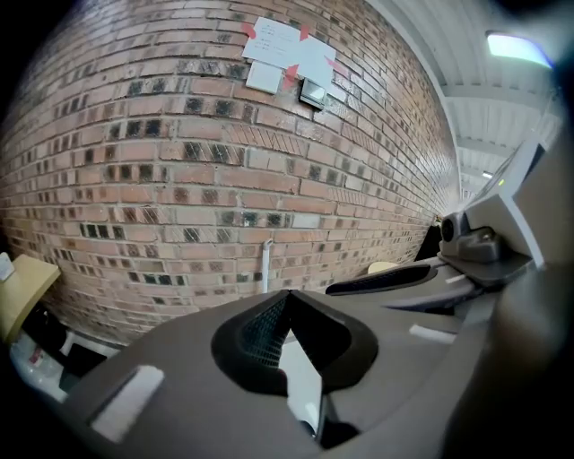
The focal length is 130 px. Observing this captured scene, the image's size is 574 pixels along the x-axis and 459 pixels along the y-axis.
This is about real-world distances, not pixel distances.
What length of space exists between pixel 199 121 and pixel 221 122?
0.058 meters

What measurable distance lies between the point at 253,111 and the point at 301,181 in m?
0.253

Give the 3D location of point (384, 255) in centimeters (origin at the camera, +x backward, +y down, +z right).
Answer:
(-94.7, 21.8, 77.6)

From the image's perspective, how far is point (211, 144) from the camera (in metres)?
0.289

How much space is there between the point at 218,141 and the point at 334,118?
38.7 cm

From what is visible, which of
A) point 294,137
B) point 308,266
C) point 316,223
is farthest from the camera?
point 308,266

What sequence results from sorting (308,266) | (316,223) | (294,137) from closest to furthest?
(294,137), (316,223), (308,266)

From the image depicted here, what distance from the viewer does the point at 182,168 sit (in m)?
0.283

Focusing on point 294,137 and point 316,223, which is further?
point 316,223

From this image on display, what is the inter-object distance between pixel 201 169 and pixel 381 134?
0.749m

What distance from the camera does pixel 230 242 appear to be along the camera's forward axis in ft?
1.365

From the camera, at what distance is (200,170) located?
0.305 metres

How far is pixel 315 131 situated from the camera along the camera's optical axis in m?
0.377

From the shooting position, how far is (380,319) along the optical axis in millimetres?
53

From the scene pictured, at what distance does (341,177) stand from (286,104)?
0.319 metres

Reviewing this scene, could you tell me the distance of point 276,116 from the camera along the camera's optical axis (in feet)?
1.044

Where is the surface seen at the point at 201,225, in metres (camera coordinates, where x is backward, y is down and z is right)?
(-0.359, -0.008, -0.255)

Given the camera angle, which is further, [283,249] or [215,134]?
[283,249]

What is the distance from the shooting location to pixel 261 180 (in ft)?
1.248

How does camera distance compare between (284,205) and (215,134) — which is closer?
(215,134)

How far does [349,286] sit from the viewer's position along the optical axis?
4.61 inches

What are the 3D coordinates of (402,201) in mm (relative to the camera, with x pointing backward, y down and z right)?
(-772, -188, 798)

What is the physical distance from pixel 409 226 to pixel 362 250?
0.734 metres
